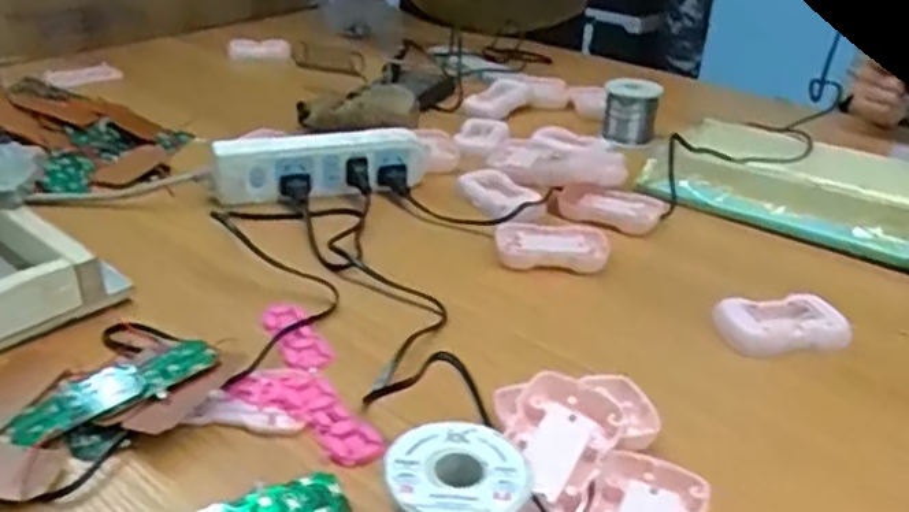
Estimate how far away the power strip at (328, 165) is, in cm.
72.5
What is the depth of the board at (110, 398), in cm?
46.0
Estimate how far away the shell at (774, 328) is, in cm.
55.9
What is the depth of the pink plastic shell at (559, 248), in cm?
65.1
